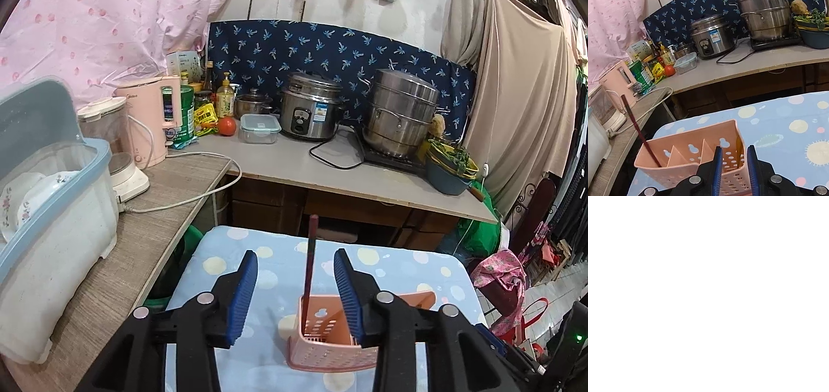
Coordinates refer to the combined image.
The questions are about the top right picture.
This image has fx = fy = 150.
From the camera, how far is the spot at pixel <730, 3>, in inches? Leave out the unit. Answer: 35.4
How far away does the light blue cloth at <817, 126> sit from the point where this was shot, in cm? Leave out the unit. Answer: 27.6
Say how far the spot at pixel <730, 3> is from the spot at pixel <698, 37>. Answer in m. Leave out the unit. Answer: 0.366
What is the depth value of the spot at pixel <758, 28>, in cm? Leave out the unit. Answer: 68.4
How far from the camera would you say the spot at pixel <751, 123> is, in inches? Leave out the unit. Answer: 15.1
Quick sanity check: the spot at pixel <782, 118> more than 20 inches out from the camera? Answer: no
